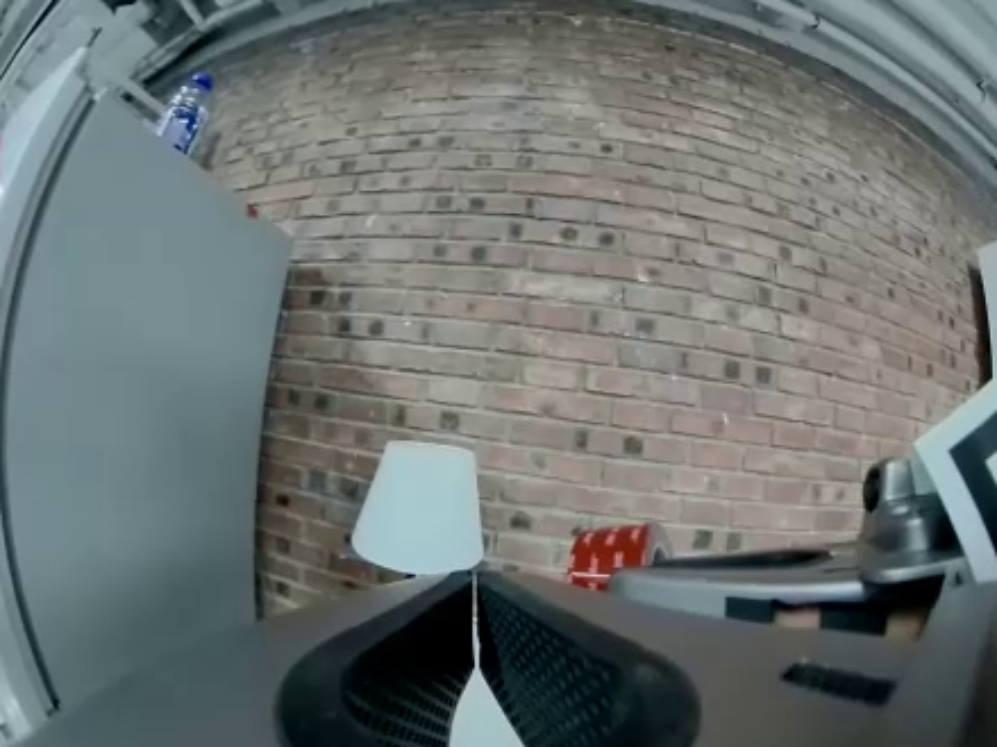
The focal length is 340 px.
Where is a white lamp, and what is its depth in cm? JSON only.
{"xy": [416, 523], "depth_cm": 47.3}
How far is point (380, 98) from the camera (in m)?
0.73
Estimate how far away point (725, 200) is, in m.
0.61
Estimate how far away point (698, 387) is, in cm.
61.7
